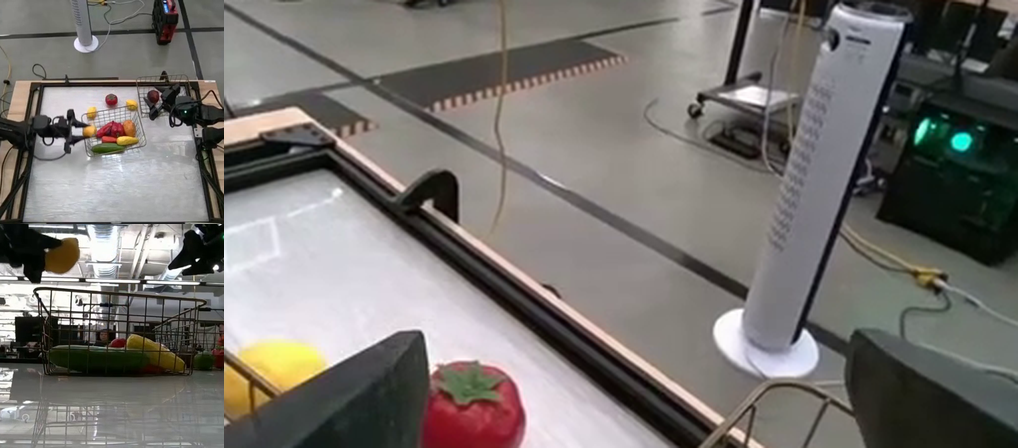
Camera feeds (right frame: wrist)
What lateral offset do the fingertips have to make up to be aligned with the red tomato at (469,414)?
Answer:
7.3 centimeters to the left.
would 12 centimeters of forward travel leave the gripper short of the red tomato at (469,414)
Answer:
Yes.
